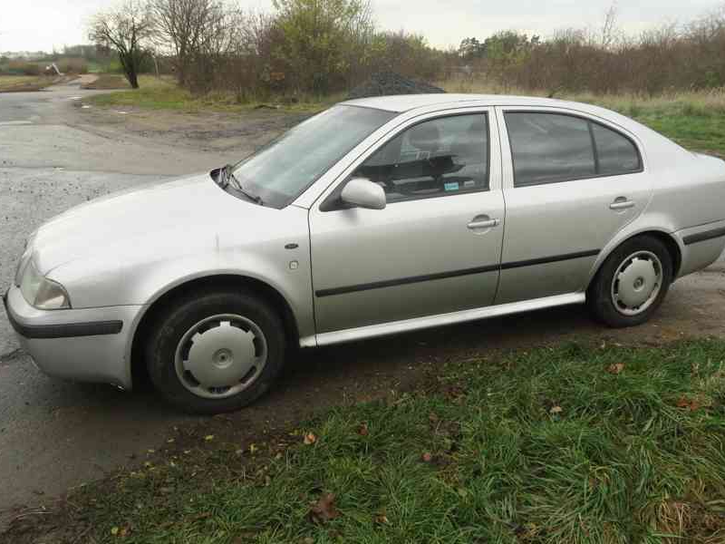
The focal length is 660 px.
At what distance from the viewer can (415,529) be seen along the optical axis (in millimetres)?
2520

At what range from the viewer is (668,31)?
79.8 ft

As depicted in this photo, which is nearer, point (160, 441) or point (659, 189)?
point (160, 441)

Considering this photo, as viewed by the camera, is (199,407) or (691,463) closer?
(691,463)

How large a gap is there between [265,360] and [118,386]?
2.74ft

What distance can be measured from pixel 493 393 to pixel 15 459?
2.41 meters

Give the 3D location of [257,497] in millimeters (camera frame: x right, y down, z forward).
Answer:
(-434, 935, 2752)

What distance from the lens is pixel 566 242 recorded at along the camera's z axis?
13.7 feet

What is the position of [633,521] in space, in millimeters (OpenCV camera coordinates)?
(1046, 965, 2538)

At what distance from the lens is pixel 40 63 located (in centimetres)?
4818

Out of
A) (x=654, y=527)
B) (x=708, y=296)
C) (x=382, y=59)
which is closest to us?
(x=654, y=527)

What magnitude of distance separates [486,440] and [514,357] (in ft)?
3.82

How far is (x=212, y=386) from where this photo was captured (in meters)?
3.56

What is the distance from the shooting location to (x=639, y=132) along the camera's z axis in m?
4.53

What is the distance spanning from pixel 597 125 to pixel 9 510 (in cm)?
401

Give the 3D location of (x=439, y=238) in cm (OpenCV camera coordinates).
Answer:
(45, -20, 382)

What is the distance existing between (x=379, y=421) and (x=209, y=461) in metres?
0.84

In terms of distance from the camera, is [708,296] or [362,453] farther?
[708,296]

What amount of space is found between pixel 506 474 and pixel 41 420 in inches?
97.1

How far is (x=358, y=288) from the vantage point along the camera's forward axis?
12.2 feet

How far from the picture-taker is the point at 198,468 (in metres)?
3.06

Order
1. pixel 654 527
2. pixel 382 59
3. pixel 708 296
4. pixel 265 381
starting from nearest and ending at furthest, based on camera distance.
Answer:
1. pixel 654 527
2. pixel 265 381
3. pixel 708 296
4. pixel 382 59

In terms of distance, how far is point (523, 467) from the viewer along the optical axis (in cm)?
282
